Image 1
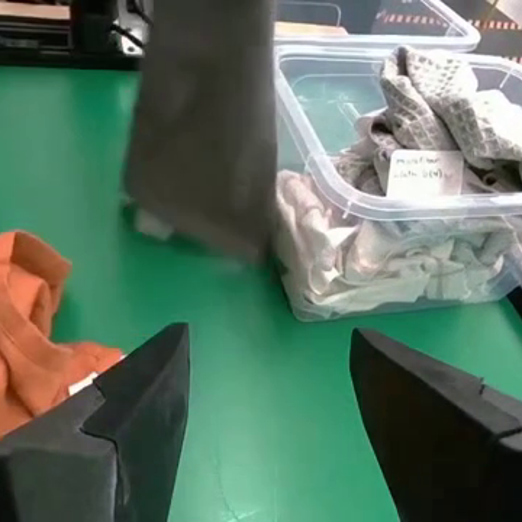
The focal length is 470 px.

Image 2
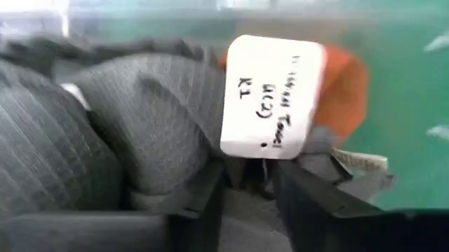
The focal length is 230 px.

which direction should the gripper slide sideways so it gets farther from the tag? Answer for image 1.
Left.
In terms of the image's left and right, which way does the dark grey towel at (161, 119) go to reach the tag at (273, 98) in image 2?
Right.
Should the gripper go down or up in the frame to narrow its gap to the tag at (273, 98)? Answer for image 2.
Up.
